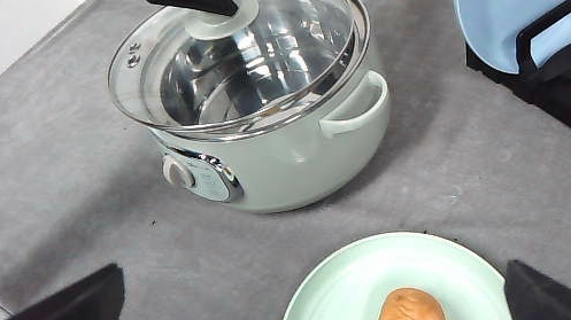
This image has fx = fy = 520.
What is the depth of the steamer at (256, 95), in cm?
49.4
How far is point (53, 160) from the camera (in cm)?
70.1
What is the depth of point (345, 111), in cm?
45.8
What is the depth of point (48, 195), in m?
0.66
